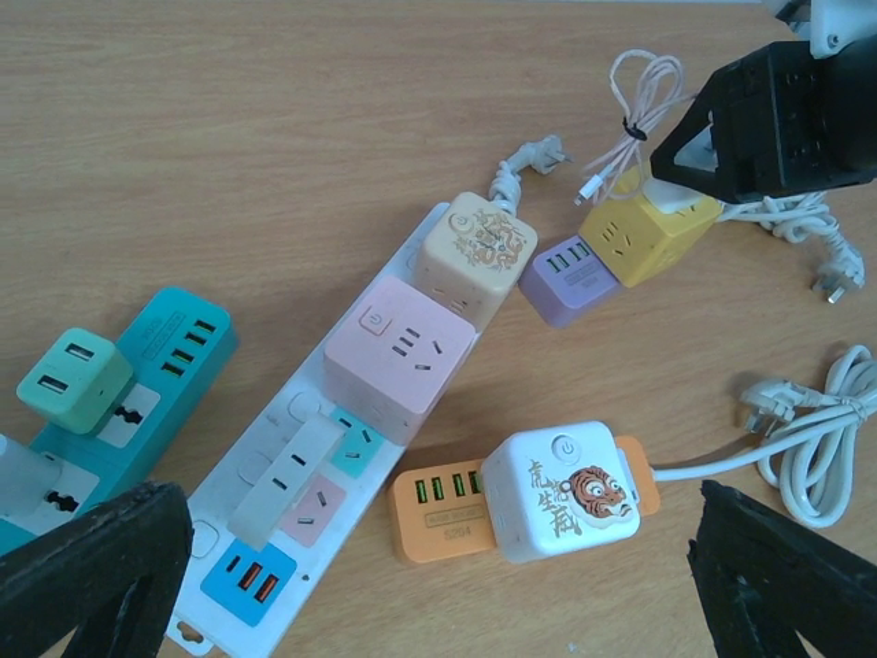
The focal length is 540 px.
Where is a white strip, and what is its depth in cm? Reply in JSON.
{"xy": [293, 474], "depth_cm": 23.0}
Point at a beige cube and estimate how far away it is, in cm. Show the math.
Pixel: (473, 251)
Edge pixels: (431, 231), (512, 284)
Apparent size = sqrt((512 - 431)^2 + (284 - 231)^2) = 97 px
Real size ≈ 5.5 cm
Depth = focal length * real size / apparent size = 540 * 5.5 / 97 = 30.6 cm
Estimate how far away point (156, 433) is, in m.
0.288
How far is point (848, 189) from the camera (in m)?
0.544
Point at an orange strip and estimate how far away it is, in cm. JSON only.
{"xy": [446, 510], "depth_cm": 29.1}
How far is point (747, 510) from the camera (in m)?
0.078
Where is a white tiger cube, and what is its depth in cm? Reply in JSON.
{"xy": [566, 491], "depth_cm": 24.7}
